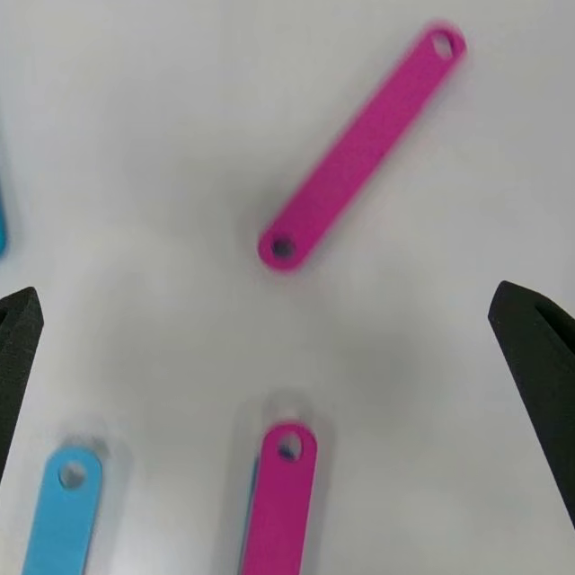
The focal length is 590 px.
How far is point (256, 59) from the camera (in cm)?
24.8
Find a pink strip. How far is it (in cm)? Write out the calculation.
Position in the image: (277, 529)
Opposite edges: (247, 527), (306, 535)
Size in pixels = √((306 - 247)² + (535 - 527)²) = 60 px
Real size ≈ 2.1 cm
Distance = focal length · real size / size in pixels = 590 · 2.1 / 60 = 20.6 cm
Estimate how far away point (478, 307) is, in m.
0.236
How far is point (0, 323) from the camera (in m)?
0.112
